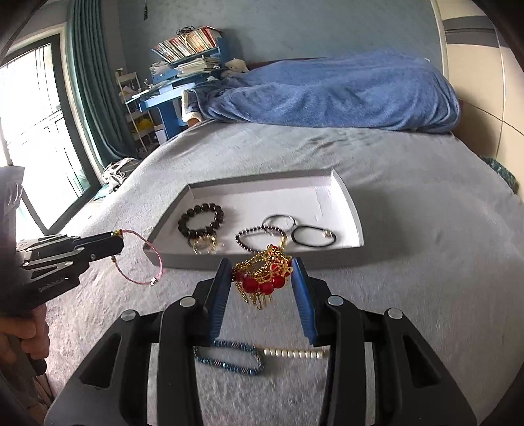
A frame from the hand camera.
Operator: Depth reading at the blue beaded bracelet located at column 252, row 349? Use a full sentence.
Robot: The blue beaded bracelet located at column 252, row 349 has a depth from the camera of 16.2 centimeters.
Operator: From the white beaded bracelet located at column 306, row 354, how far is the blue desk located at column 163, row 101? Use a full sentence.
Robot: As the crow flies, the white beaded bracelet located at column 306, row 354 to the blue desk located at column 163, row 101 is 173.9 centimeters.
